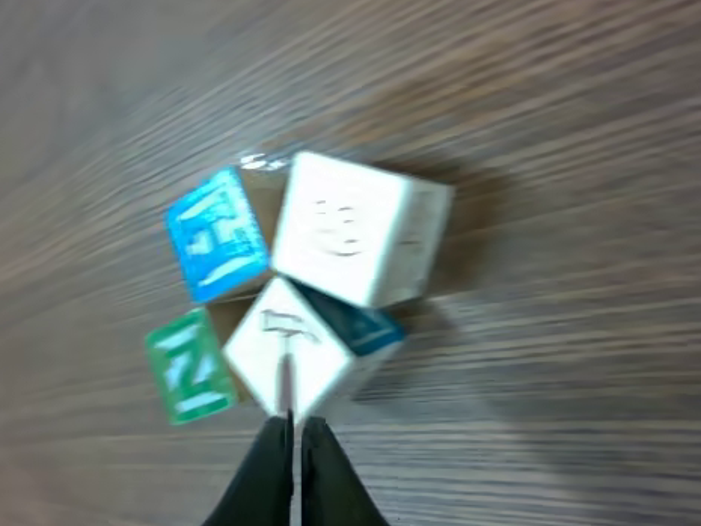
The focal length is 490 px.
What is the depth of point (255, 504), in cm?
6.1
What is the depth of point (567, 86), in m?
0.11
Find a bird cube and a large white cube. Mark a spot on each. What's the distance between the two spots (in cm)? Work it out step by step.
Bird cube: pixel (222, 217), depth: about 13.2 cm
Large white cube: pixel (364, 214), depth: about 10.7 cm
Offset across the image: about 3.5 cm
Depth offset = 13.2 - 10.7 = 2.5 cm
Distance = sqrt(offset across the image^2 + depth offset^2) = sqrt(3.5^2 + 2.5^2) = 4.3 cm
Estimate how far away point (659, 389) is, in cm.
10.3
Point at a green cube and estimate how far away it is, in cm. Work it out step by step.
Position in the image: (192, 374)
Edge pixels: (172, 321), (207, 414)
Span in pixels = sqrt((207 - 172)^2 + (414 - 321)^2) = 99 px
Real span: about 2.9 cm
Distance from the camera = focal length * real span / span in pixels = 490 * 2.9 / 99 = 14.4 cm
